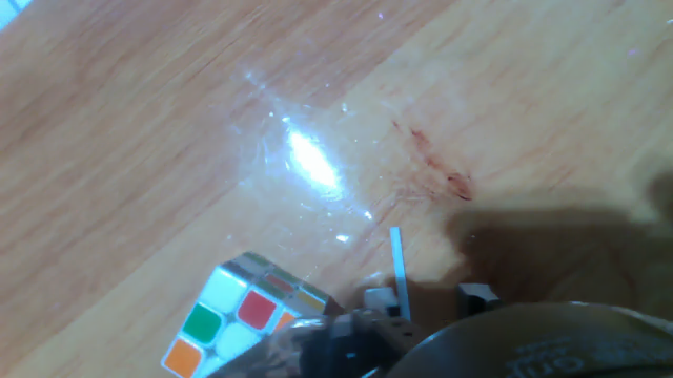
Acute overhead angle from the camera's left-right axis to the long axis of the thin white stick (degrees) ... 82
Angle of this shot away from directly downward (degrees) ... 1
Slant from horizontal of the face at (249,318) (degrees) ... 4
